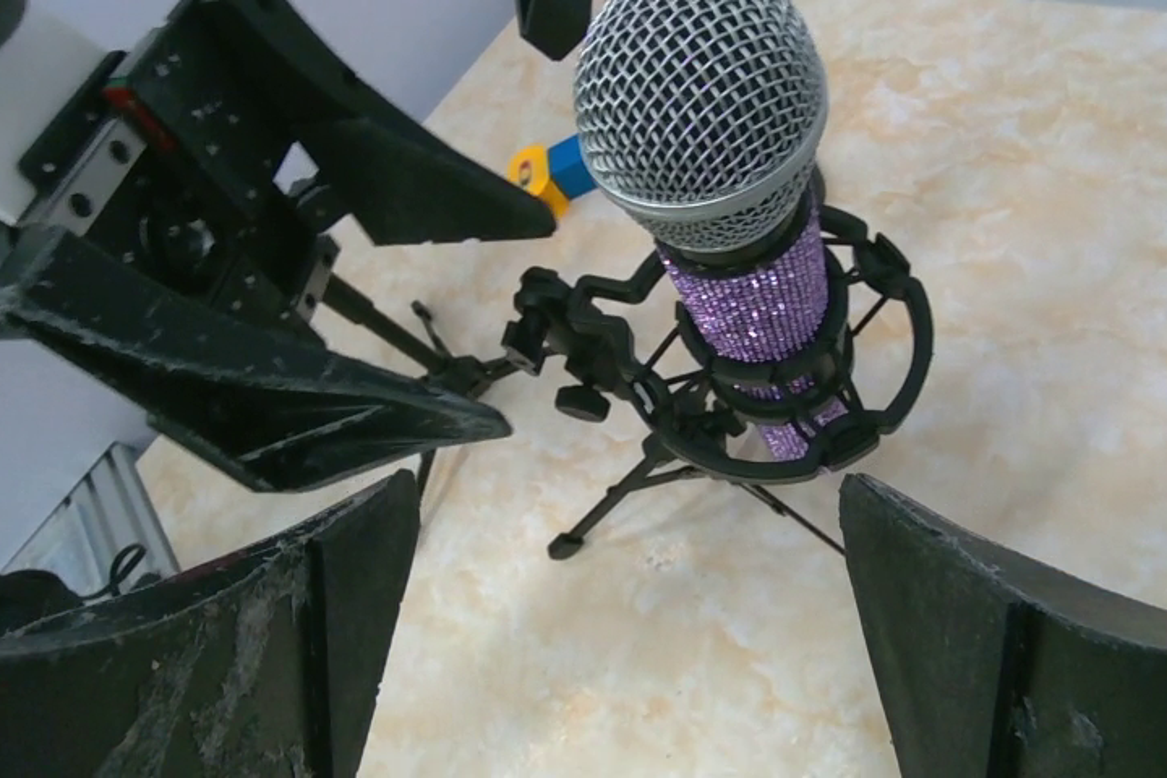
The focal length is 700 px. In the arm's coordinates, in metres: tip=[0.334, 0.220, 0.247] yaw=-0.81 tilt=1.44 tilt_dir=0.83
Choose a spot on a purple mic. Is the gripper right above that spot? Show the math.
Purple mic: at (701, 88)
Where the gripper would land: (843, 676)
Gap right in the image ≈ 0.037 m (measured in the arm's xy plane; from this camera angle, the point appears left of the landing spot)
Gap up in the image ≈ 0.050 m
Image right, in the arm's axes = (cos(yaw), sin(yaw)) = (cos(-0.81), sin(-0.81)) = (0.689, -0.724)
Image up, in the arm's axes = (-sin(yaw), cos(yaw)) = (0.724, 0.689)
Move = gap right × image right + gap up × image up = 0.037 × (0.689, -0.724) + 0.050 × (0.724, 0.689) = (0.062, 0.008) m
New position = tip + move = (0.334, 0.220) + (0.062, 0.008) = (0.396, 0.228) m
Distance to move = √(0.062² + 0.008²) = 0.063 m
Lined up (within 0.02 m)? 0.063 ≥ 0.02, so no
